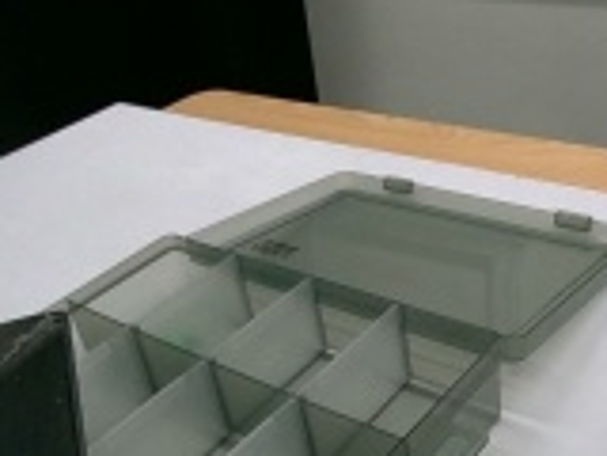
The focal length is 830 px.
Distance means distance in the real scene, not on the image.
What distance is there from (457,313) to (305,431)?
114mm

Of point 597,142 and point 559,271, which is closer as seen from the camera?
point 559,271

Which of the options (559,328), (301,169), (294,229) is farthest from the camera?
(301,169)

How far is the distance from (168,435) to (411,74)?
59.90 inches

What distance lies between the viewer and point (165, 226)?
0.536m

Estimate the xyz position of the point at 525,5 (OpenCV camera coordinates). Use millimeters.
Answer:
(416, -414, 1531)

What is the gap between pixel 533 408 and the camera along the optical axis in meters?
0.323

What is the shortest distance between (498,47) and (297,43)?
15.47 inches

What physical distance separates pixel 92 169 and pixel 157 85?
0.856 m

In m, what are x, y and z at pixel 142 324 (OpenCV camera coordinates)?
(-0.068, 0.042, 0.362)

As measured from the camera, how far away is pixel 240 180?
57.4 cm

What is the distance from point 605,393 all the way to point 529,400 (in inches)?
1.23

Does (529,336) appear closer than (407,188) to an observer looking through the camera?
Yes

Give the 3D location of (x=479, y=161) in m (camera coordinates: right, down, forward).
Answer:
(0.126, -0.047, 0.579)

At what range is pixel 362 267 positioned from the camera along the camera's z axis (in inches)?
17.01

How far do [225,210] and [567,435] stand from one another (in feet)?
0.955

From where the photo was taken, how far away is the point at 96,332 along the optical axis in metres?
0.378

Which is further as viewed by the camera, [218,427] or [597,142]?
[597,142]

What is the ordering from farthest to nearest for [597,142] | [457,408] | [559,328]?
1. [597,142]
2. [559,328]
3. [457,408]

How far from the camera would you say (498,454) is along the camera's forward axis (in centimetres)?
30.6

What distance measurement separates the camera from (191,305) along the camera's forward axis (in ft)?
1.258

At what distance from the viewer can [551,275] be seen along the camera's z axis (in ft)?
1.288

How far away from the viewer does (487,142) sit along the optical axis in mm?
604
